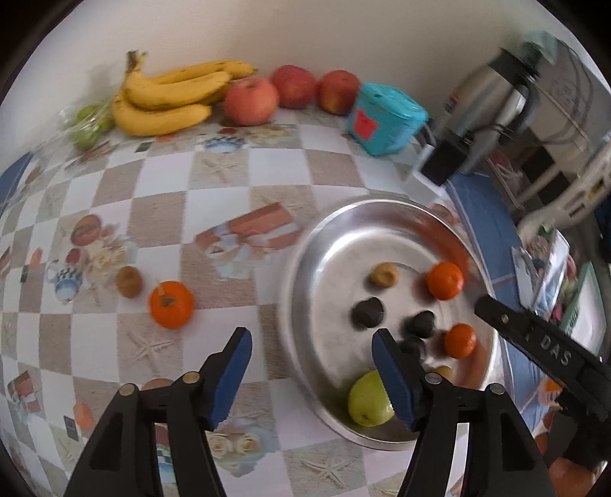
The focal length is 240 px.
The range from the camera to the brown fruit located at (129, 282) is 15 cm.
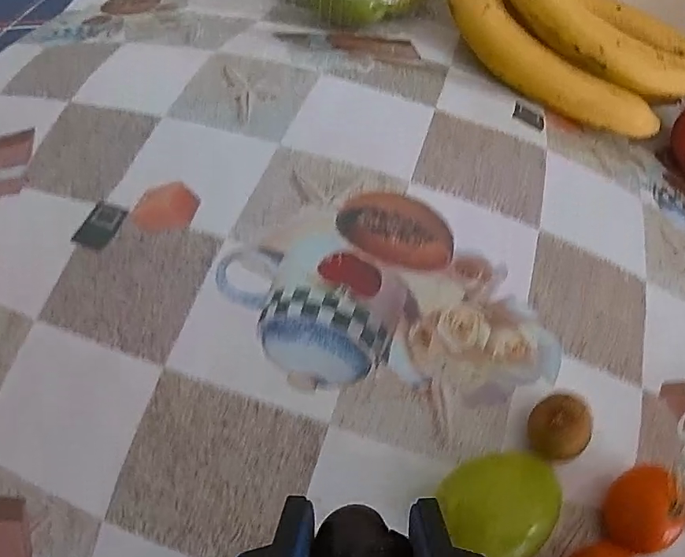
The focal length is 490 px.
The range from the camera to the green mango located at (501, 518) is 13 cm.
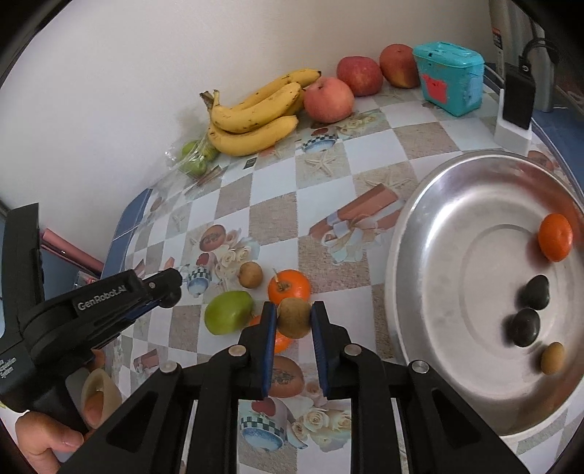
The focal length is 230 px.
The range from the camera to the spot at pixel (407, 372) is 7 cm.
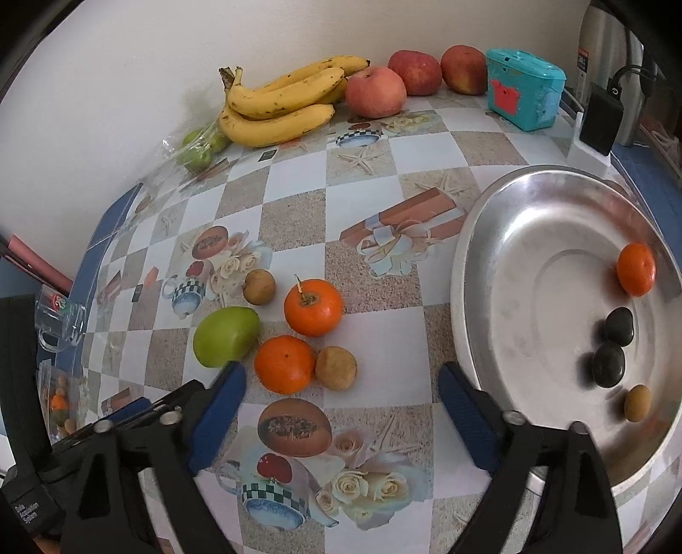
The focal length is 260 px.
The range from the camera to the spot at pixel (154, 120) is 34 cm.
